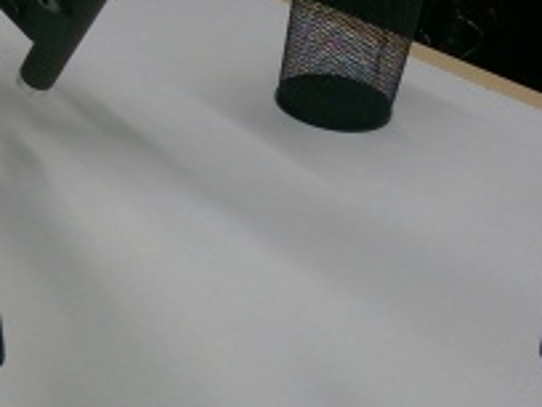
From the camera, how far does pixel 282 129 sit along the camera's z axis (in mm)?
380

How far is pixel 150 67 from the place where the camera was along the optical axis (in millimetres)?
436

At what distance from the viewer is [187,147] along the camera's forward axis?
0.34 m

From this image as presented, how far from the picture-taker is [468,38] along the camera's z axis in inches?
79.67

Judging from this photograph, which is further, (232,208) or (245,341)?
(232,208)

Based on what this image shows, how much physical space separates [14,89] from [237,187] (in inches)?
7.05

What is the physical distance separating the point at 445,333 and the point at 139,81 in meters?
0.28

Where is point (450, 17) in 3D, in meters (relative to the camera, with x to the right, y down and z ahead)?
(0.601, -0.628, 2.024)

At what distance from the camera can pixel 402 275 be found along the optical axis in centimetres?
27.4

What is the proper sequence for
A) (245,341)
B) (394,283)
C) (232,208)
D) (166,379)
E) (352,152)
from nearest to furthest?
(166,379) < (245,341) < (394,283) < (232,208) < (352,152)

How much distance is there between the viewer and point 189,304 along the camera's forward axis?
0.781ft

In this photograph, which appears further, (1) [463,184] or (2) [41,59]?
(1) [463,184]

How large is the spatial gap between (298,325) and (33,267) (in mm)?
116

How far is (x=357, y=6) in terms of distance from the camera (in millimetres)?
345

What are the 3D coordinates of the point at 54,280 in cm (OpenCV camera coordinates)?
(-9.2, 3.3, 23.7)

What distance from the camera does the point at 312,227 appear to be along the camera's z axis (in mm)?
295

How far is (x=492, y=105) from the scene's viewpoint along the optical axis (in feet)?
1.50

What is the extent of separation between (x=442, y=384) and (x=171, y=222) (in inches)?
5.56

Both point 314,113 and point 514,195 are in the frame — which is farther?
point 314,113

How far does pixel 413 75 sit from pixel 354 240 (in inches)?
9.68

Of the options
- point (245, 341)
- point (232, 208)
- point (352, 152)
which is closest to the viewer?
point (245, 341)

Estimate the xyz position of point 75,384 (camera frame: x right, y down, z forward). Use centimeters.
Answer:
(-6.9, 6.4, 19.7)

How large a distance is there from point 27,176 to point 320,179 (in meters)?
0.16
